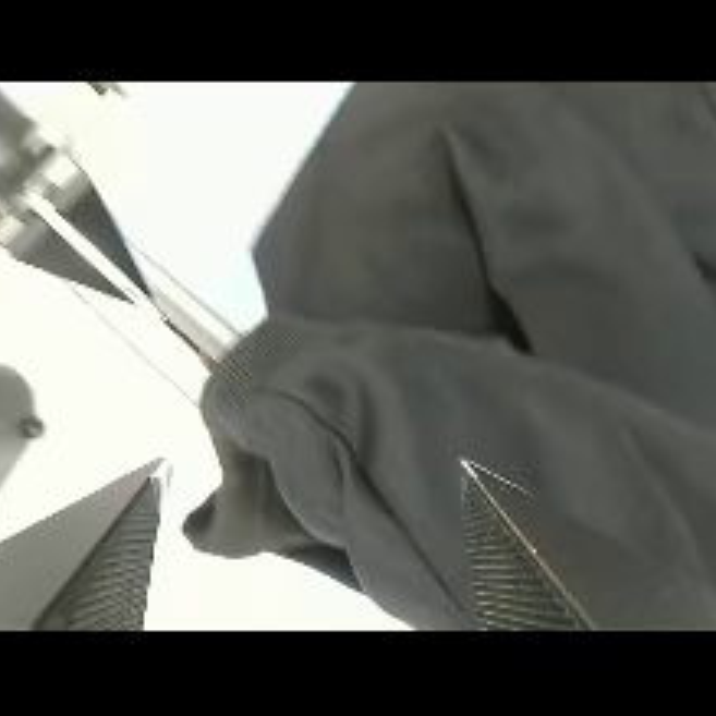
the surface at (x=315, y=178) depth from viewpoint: 56 cm
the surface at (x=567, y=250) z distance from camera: 48 cm
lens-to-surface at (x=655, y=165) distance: 48 cm
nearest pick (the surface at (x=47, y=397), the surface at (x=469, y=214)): The surface at (x=469, y=214)
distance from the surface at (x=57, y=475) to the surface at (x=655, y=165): 53 cm
